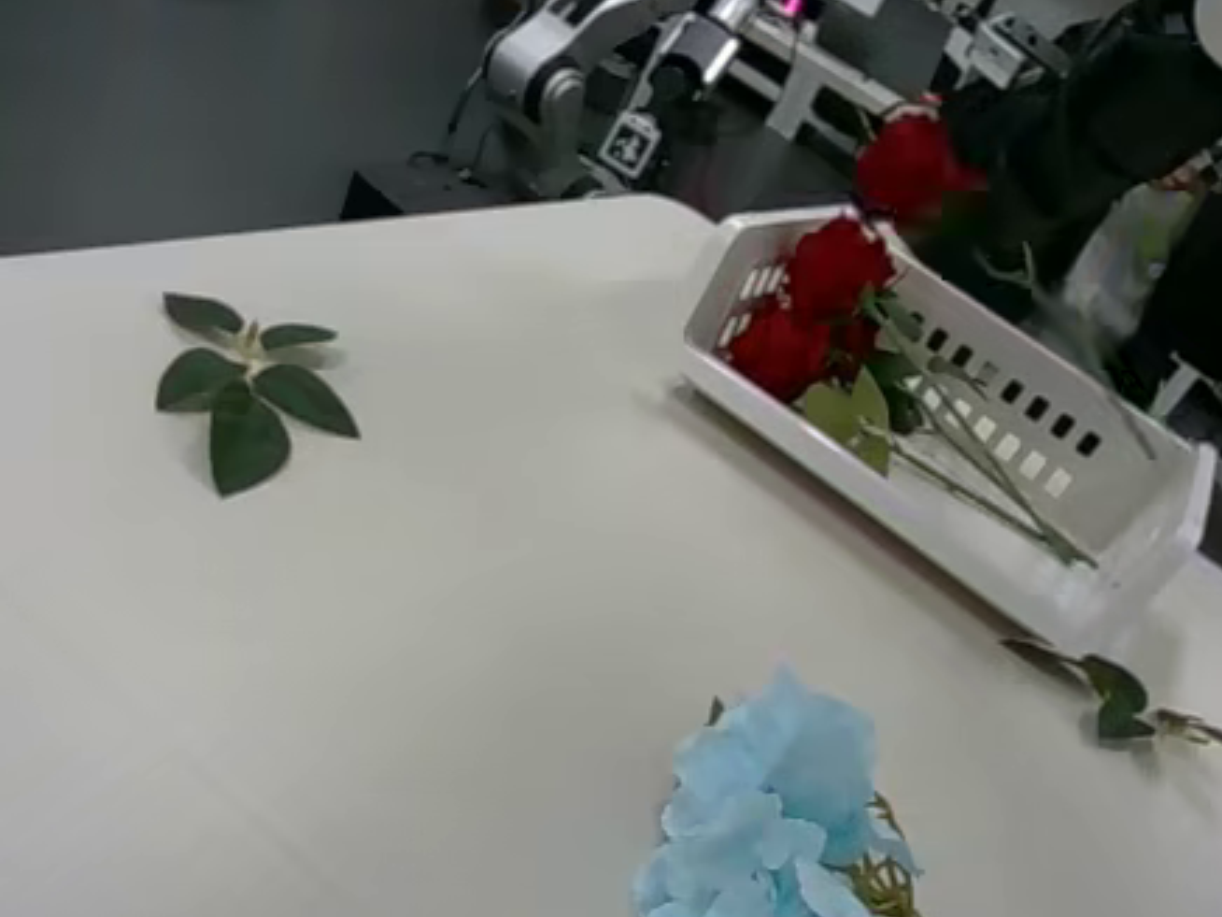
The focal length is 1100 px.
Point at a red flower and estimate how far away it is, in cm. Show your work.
Position in the image: (828, 273)
Endpoints: (794, 302), (874, 236)
Size in the image = sqrt((874 - 794)^2 + (302 - 236)^2) = 104 px
Real size: about 7.2 cm
Depth = focal length * real size / size in the image = 1100 * 7.2 / 104 = 76.2 cm
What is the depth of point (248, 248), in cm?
65.6
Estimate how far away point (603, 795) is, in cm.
44.2
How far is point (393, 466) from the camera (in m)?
0.552
